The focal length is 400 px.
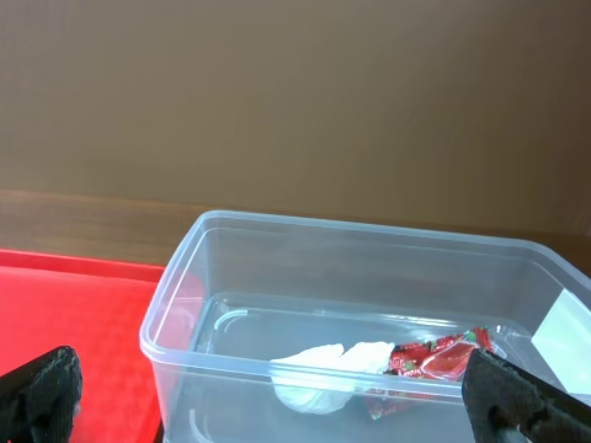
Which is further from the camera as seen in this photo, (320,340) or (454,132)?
(454,132)

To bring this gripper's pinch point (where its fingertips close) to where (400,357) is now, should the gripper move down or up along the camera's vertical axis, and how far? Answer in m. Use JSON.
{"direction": "down", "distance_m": 0.077}

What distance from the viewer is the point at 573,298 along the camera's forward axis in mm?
325

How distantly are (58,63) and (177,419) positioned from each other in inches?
20.30

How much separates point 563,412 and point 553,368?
0.325 m

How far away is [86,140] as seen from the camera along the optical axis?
0.575 meters

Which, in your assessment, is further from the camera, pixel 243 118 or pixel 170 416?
pixel 243 118

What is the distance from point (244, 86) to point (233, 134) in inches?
2.75

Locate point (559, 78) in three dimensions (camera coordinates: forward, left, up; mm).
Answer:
(565, -362, 197)

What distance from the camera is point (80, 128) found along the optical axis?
22.31 inches

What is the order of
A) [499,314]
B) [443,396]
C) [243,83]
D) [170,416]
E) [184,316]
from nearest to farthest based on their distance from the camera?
[443,396], [170,416], [184,316], [499,314], [243,83]

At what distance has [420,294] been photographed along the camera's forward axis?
15.50 inches

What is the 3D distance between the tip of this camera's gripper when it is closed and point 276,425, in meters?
0.158

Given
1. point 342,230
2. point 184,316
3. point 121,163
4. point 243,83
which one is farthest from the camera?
point 121,163

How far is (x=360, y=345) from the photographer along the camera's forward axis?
0.300 m

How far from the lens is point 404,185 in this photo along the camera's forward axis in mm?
623

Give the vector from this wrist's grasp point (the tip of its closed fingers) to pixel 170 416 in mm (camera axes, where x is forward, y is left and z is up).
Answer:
(137, 68, -81)

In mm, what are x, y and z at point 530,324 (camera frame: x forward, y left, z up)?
(366, -208, -92)

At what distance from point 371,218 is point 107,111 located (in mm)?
428

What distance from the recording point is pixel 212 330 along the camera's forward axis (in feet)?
1.189

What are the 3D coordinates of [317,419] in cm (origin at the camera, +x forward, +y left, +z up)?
(22.4, -1.2, -11.0)

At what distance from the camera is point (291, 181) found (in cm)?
61.4

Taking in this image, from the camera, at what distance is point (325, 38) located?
1.741 feet

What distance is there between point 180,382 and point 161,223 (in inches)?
14.72

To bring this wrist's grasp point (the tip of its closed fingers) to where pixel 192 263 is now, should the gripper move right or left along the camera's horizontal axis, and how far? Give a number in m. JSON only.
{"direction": "left", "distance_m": 0.073}

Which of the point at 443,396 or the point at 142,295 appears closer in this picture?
the point at 443,396

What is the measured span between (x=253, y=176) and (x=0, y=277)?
34.6 cm
